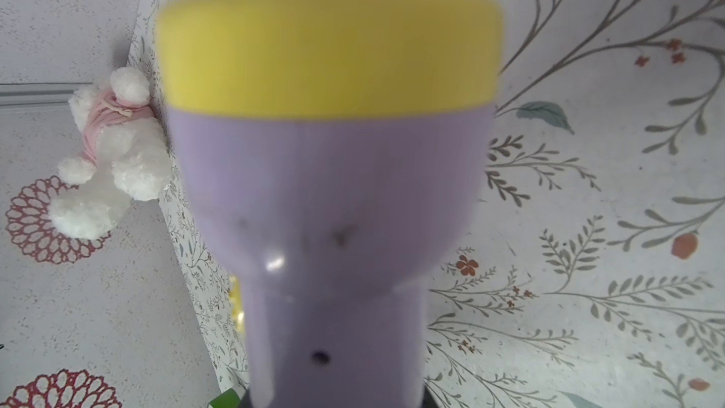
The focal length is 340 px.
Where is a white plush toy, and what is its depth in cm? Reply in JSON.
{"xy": [124, 165], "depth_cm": 46.2}
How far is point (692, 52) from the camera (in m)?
0.13
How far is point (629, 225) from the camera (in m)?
0.16
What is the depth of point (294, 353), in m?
0.06
